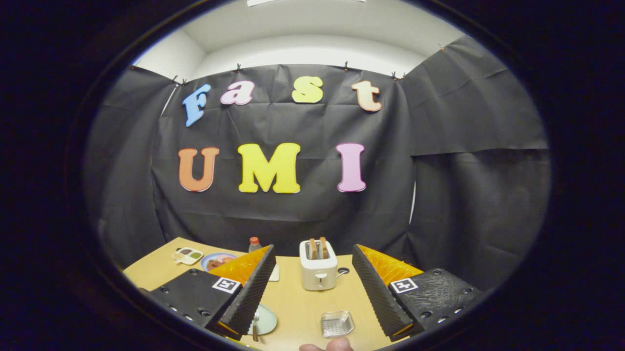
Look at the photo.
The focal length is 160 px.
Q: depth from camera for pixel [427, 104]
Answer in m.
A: 0.681
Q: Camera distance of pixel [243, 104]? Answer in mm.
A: 816
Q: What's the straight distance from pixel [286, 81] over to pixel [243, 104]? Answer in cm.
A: 34.1
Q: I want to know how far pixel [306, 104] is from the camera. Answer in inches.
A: 34.7
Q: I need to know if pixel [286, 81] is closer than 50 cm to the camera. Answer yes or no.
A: No.
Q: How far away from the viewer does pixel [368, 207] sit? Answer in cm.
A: 89.2
